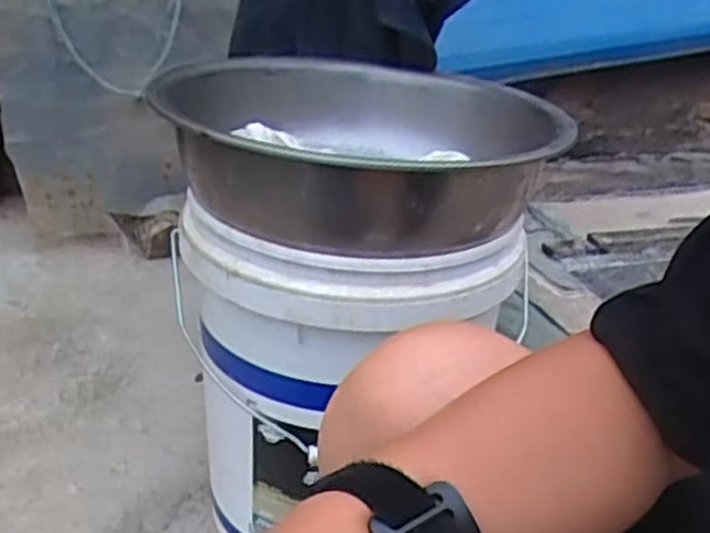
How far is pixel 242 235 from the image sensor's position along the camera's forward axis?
635 millimetres

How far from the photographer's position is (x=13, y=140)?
54.04 inches

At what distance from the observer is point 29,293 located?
1301 millimetres

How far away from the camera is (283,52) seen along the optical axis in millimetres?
820

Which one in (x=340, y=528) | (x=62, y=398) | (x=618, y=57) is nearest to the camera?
(x=340, y=528)

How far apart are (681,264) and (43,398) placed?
92.5 cm

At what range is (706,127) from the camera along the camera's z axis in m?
1.834

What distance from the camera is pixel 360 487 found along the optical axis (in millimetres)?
288

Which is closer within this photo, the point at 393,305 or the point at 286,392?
the point at 393,305

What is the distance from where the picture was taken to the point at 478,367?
395 millimetres

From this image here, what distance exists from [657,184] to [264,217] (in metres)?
1.141

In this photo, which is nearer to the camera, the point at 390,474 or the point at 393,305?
the point at 390,474

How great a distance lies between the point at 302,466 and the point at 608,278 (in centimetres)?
65.0

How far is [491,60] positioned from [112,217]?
29.09 inches

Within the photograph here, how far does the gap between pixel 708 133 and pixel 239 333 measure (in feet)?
4.999

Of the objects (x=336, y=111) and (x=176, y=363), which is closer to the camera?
(x=336, y=111)

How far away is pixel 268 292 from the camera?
2.068 ft

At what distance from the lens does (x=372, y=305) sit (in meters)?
0.620

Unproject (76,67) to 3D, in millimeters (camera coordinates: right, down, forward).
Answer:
(-456, -326, 1335)

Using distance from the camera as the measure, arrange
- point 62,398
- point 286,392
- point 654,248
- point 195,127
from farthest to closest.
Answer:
1. point 654,248
2. point 62,398
3. point 286,392
4. point 195,127

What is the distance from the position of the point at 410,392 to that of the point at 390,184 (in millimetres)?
204

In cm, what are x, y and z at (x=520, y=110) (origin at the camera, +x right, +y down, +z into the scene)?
(16.1, -15.2, 78.1)

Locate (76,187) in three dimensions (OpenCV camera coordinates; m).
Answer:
(-0.483, -0.137, 1.414)
